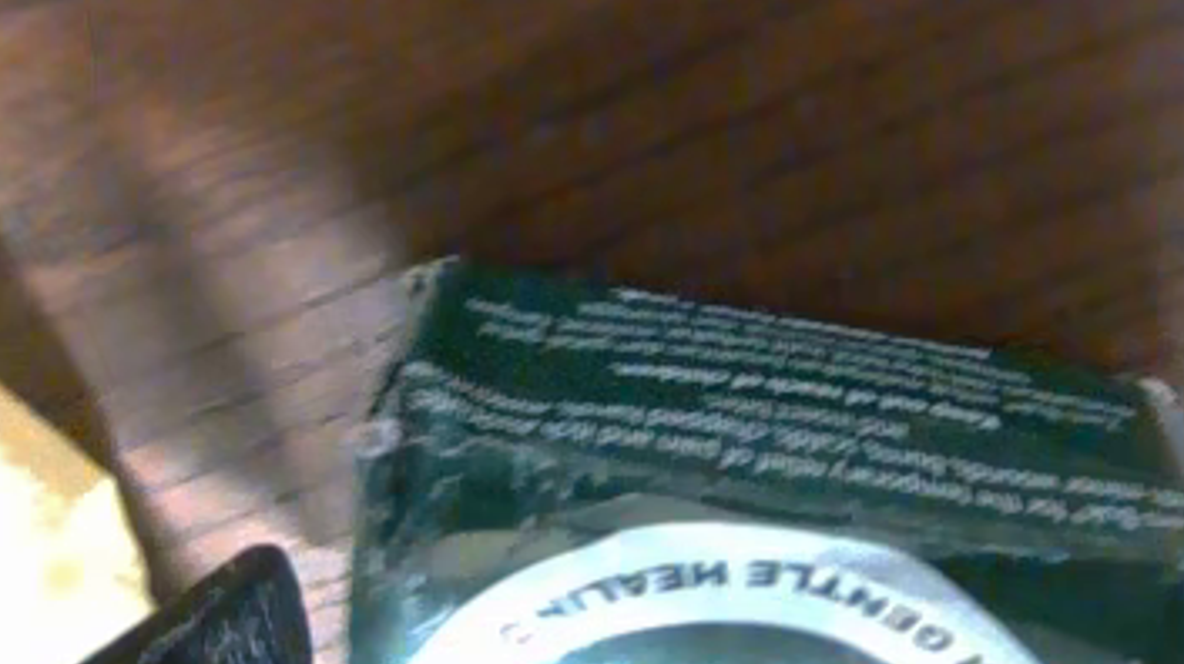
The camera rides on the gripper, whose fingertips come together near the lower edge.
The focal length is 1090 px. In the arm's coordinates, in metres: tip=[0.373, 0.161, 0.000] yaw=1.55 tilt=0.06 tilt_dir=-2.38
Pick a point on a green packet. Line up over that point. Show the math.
Green packet: at (806, 575)
Going straight down, the gripper lands at: (715, 632)
Error right in the picture ≈ 0.007 m
Error up in the picture ≈ 0.021 m
Picture right, in the arm's axes = (cos(yaw), sin(yaw)) = (cos(1.55), sin(1.55)) = (0.021, 1.000)
Picture up, in the arm's axes = (-sin(yaw), cos(yaw)) = (-1.000, 0.021)
Move = error right * picture right + error up * picture up = 0.007 * (0.021, 1.000) + 0.021 * (-1.000, 0.021) = (-0.021, 0.007) m
Target = tip + move = (0.373, 0.161) + (-0.021, 0.007) = (0.352, 0.168) m
Length of the move = sqrt((-0.021)^2 + 0.007^2) = 0.022 m
Lined up already (within 0.02 m)? 0.022 >= 0.02, so no
